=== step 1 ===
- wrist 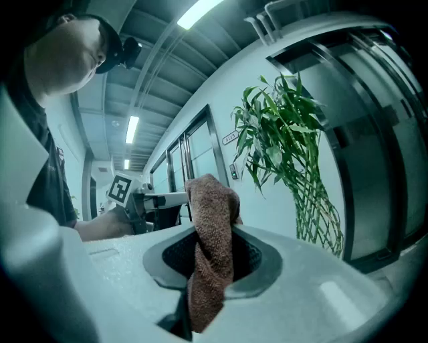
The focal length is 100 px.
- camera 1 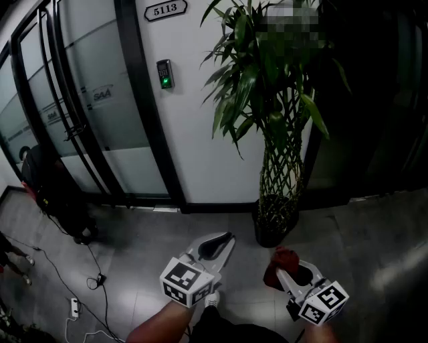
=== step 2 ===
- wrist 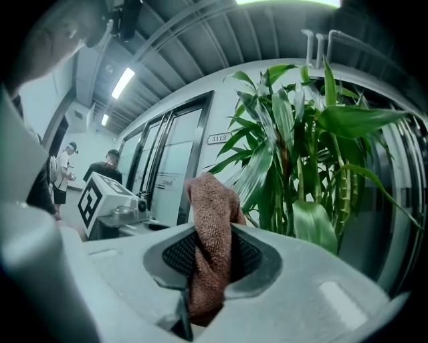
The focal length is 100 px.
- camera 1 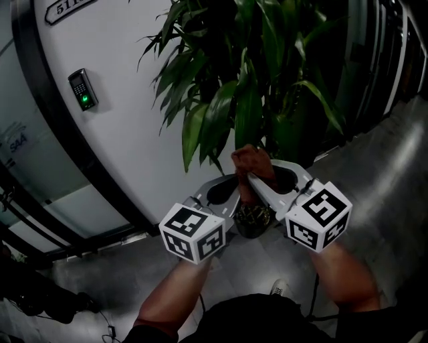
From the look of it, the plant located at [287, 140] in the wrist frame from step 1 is forty-three centimetres from the camera.
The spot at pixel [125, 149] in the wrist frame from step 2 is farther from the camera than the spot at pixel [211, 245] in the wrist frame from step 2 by two hundred forty-six centimetres.
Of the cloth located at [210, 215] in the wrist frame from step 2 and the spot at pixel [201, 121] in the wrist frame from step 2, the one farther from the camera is the spot at pixel [201, 121] in the wrist frame from step 2.
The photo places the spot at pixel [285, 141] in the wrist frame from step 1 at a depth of forty-three centimetres.
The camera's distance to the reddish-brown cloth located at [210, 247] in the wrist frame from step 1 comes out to seven centimetres.
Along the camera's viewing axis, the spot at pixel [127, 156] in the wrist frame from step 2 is two hundred twenty-three centimetres out.
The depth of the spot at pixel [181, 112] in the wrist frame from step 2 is one hundred forty-seven centimetres.
